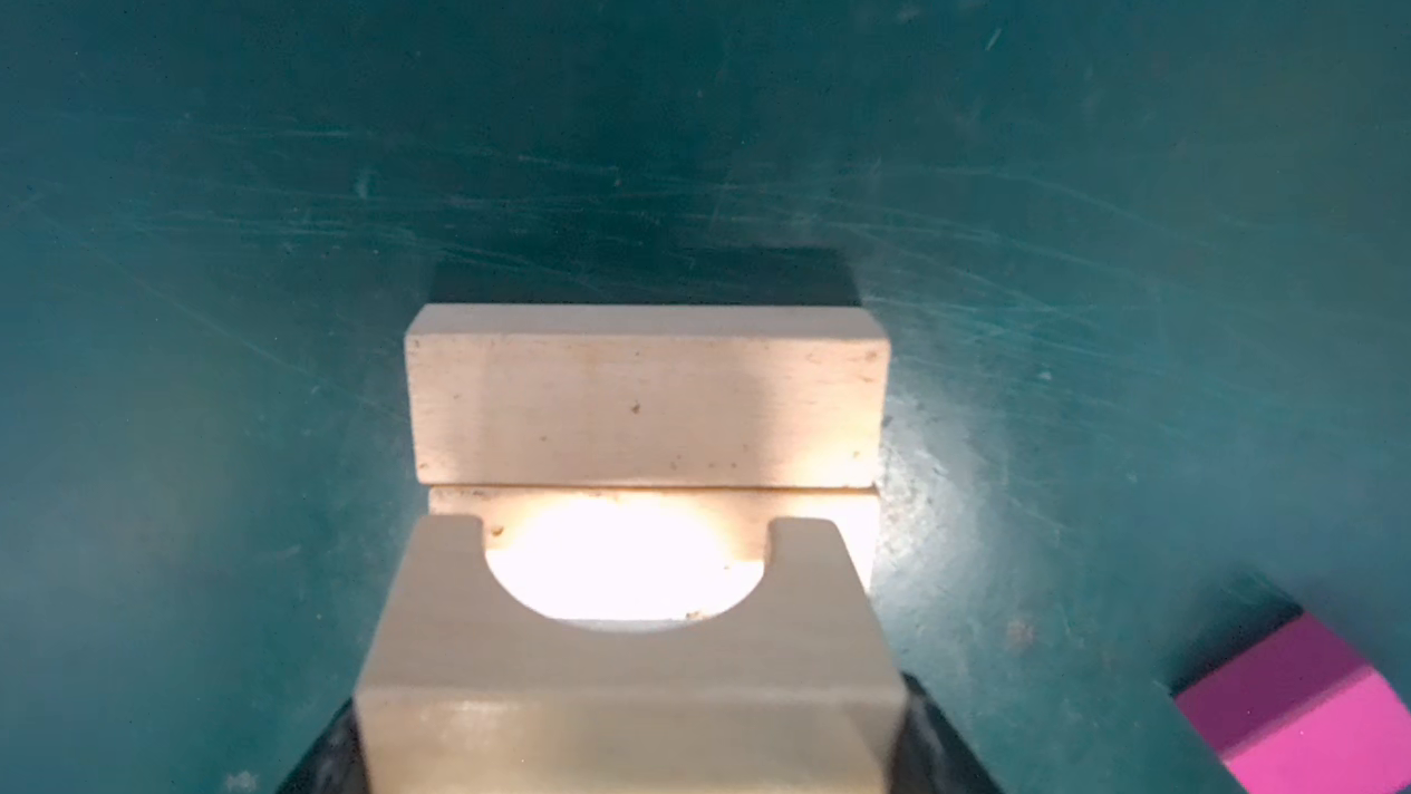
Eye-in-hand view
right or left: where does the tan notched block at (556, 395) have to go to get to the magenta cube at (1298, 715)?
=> right
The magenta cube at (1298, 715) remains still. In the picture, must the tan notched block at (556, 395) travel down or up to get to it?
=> down
